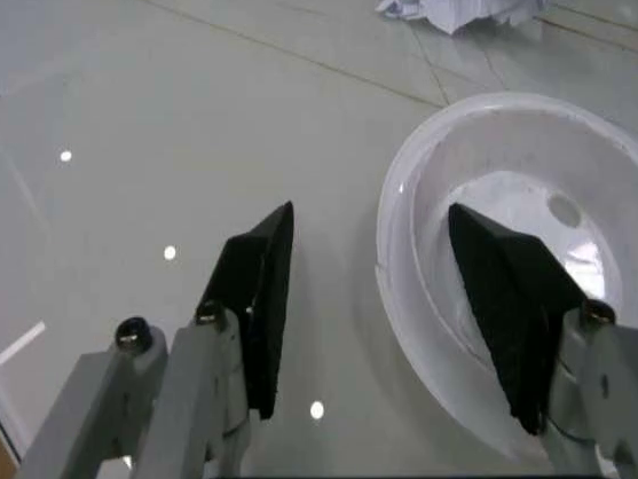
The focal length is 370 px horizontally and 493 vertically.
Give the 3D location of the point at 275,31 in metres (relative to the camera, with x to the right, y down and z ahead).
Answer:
(-0.026, -0.093, 0.219)

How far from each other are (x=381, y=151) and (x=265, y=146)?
0.052m

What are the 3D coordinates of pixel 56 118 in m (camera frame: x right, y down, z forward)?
(-0.119, -0.041, 0.170)

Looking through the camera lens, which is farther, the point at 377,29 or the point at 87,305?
the point at 377,29

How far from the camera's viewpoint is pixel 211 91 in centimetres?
18.5

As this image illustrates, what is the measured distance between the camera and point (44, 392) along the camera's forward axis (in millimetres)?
108

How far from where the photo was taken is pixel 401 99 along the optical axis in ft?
0.612

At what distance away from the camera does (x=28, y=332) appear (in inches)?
4.62

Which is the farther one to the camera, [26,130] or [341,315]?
[26,130]

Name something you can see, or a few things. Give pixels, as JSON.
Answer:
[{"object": "white lid", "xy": [504, 202]}]

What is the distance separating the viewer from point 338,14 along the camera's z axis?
234 millimetres

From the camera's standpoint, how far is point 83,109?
17.4cm

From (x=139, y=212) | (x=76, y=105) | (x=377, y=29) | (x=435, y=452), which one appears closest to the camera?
(x=435, y=452)

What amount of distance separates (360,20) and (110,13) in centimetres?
15.1

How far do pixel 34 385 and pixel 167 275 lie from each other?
42mm

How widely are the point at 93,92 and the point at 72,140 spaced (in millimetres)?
28

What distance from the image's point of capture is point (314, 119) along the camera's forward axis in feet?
0.576

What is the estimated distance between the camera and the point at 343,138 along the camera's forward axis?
0.554 feet
